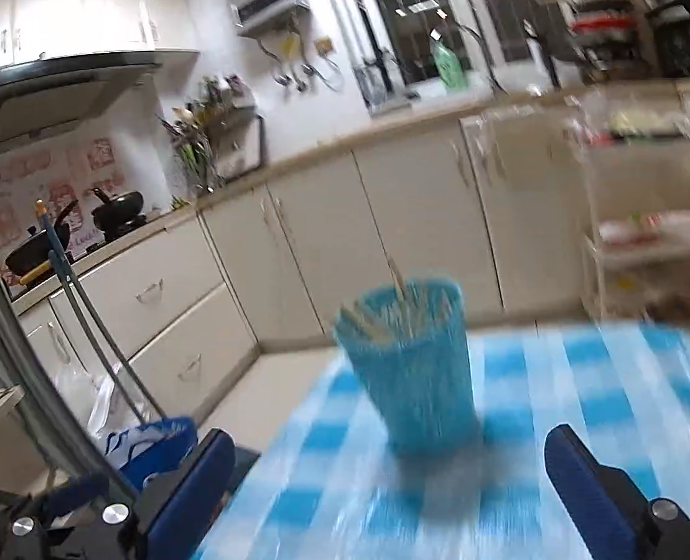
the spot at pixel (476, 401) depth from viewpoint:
42.0 centimetres
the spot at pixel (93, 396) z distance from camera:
87.8 centimetres
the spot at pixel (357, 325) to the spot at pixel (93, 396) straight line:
92.0 centimetres
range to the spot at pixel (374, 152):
122.5 centimetres
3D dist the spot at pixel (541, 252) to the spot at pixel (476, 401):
85.7 centimetres
